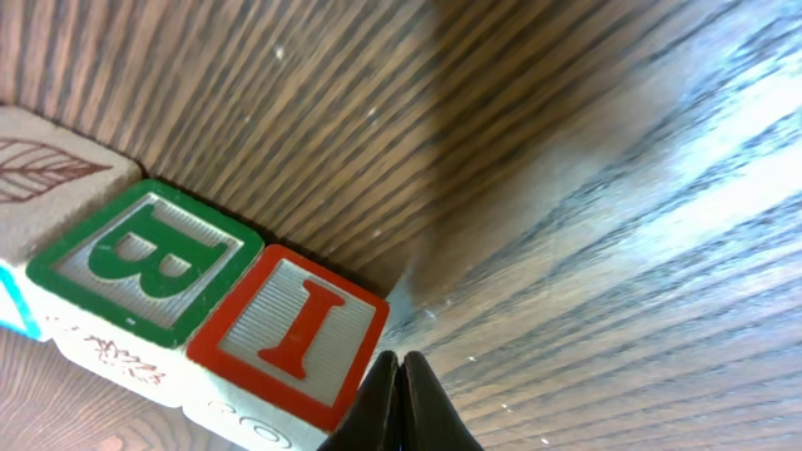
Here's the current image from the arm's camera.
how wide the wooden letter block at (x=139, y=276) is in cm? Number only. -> 3.1
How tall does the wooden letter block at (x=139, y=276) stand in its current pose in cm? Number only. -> 3.1
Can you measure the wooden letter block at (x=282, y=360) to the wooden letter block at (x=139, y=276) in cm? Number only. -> 3.2
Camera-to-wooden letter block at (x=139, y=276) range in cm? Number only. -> 7.7
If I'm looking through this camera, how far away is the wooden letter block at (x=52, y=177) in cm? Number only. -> 8.2
